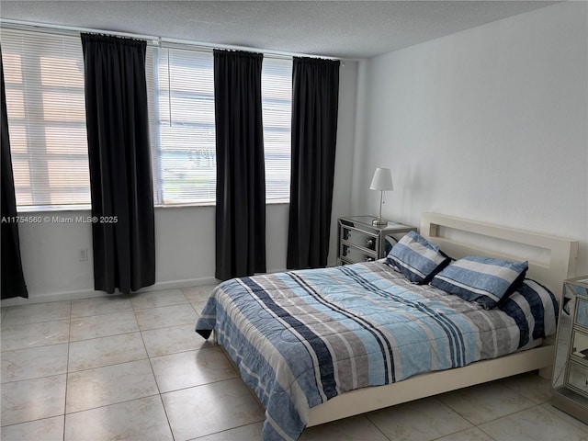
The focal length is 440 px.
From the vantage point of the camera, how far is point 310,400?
211 cm

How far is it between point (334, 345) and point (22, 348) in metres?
2.32

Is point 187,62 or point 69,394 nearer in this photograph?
point 69,394

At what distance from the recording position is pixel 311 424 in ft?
7.13

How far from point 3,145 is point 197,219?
175 centimetres

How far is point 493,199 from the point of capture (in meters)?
3.36

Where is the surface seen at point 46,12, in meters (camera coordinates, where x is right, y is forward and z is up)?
(-1.82, 3.27, 1.53)

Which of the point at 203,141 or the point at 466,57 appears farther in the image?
the point at 203,141

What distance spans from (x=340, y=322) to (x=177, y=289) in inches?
96.1

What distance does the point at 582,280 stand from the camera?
8.16ft

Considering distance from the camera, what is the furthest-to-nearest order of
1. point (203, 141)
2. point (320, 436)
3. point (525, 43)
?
point (203, 141)
point (525, 43)
point (320, 436)

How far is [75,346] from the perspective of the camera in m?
3.20

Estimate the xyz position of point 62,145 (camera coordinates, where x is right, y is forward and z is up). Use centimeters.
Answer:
(-205, 392, 66)

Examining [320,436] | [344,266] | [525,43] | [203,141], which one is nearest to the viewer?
[320,436]

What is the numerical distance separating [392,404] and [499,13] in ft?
8.76

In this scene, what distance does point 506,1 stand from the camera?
2.83 m

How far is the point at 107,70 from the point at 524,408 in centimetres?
397

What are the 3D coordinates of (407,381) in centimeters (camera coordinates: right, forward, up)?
(61, 238, -86)

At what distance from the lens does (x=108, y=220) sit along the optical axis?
157 inches

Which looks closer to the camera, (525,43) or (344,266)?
(525,43)

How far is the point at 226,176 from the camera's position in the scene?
4.37 meters

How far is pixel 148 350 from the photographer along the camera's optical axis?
3.17m

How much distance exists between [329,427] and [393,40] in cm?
317
